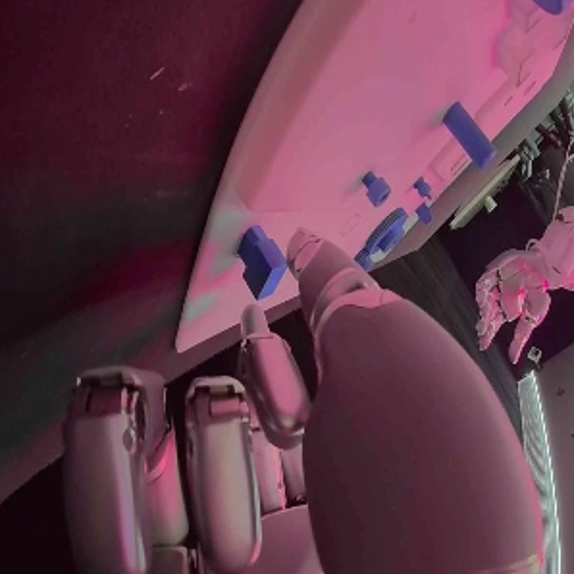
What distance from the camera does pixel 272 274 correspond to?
0.418 feet

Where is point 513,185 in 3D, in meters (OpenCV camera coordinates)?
(2.023, -0.879, 1.785)

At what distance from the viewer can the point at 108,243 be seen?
0.09m

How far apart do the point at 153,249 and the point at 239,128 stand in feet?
0.17

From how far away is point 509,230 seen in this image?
1.85 m

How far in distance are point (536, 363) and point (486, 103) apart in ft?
10.19

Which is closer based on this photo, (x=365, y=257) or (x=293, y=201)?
(x=293, y=201)

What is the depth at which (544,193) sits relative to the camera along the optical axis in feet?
5.26

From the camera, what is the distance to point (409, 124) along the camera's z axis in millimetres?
125

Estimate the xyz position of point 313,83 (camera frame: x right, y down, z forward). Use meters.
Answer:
(0.006, -0.052, 0.075)

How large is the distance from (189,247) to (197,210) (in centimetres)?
1.8

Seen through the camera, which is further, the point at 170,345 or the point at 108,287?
the point at 170,345

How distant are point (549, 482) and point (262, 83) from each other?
2112mm

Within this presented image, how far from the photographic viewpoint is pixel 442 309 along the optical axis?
153.0 cm

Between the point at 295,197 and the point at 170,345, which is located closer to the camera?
the point at 295,197

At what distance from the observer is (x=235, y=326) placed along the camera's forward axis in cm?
23.0

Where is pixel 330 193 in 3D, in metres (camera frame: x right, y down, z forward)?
(0.021, -0.039, 0.132)

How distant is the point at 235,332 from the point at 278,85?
191 millimetres

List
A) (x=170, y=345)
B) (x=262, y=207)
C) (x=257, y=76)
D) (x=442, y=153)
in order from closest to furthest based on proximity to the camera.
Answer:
(x=257, y=76) → (x=262, y=207) → (x=170, y=345) → (x=442, y=153)

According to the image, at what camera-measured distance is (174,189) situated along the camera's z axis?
0.10 meters

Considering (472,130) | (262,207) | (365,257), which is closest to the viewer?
(262,207)

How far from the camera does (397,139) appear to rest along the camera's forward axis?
133 mm

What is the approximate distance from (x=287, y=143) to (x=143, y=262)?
0.07 m
